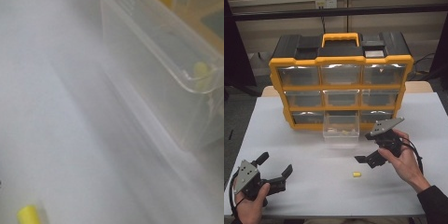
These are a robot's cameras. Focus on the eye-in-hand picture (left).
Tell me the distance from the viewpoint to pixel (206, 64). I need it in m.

0.10 m

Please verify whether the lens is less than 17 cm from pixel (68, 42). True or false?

False

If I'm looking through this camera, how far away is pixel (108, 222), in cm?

16 cm

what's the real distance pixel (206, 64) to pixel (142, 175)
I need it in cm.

10 cm

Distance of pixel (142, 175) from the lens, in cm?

18 cm

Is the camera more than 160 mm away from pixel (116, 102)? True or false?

True

